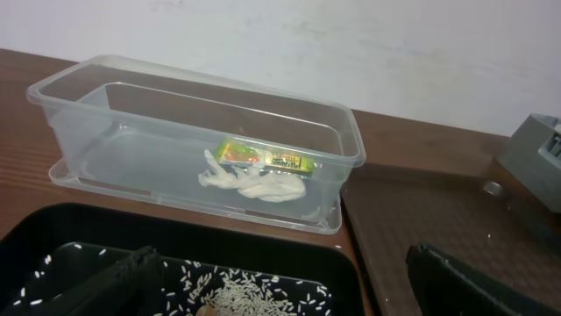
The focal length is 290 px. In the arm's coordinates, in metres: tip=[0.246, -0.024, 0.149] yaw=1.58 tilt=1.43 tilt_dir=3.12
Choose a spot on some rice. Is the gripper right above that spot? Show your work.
Rice: at (254, 294)
Where the gripper would land: below the image
Gap right in the image ≈ 0.010 m
Gap up in the image ≈ 0.075 m
Image right, in the arm's axes = (cos(yaw), sin(yaw)) = (cos(1.58), sin(1.58)) = (-0.009, 1.000)
Image up, in the arm's axes = (-sin(yaw), cos(yaw)) = (-1.000, -0.009)
Move = gap right · image right + gap up · image up = 0.010 · (-0.009, 1.000) + 0.075 · (-1.000, -0.009) = (-0.075, 0.009) m
Target = tip + move = (0.246, -0.024) + (-0.075, 0.009) = (0.171, -0.015) m
Distance to move = √((-0.075)² + 0.009²) = 0.076 m
Lined up (within 0.02 m)? 0.076 ≥ 0.02, so no
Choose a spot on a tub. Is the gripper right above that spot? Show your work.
Tub: at (202, 96)
Where the gripper would land: below the image
Gap right in the image ≈ -0.091 m
Gap up in the image ≈ 0.293 m
Image right, in the arm's axes = (cos(yaw), sin(yaw)) = (cos(1.58), sin(1.58)) = (-0.009, 1.000)
Image up, in the arm's axes = (-sin(yaw), cos(yaw)) = (-1.000, -0.009)
Move = gap right · image right + gap up · image up = -0.091 · (-0.009, 1.000) + 0.293 · (-1.000, -0.009) = (-0.292, -0.094) m
Target = tip + move = (0.246, -0.024) + (-0.292, -0.094) = (-0.046, -0.118) m
Distance to move = √((-0.292)² + (-0.094)²) = 0.307 m
Lined up (within 0.02 m)? 0.307 ≥ 0.02, so no
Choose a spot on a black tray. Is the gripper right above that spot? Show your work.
Black tray: at (175, 237)
Where the gripper would land: below the image
Gap right in the image ≈ -0.065 m
Gap up in the image ≈ 0.104 m
Image right, in the arm's axes = (cos(yaw), sin(yaw)) = (cos(1.58), sin(1.58)) = (-0.009, 1.000)
Image up, in the arm's axes = (-sin(yaw), cos(yaw)) = (-1.000, -0.009)
Move = gap right · image right + gap up · image up = -0.065 · (-0.009, 1.000) + 0.104 · (-1.000, -0.009) = (-0.103, -0.066) m
Target = tip + move = (0.246, -0.024) + (-0.103, -0.066) = (0.143, -0.090) m
Distance to move = √((-0.103)² + (-0.066)²) = 0.122 m
Lined up (within 0.02 m)? 0.122 ≥ 0.02, so no
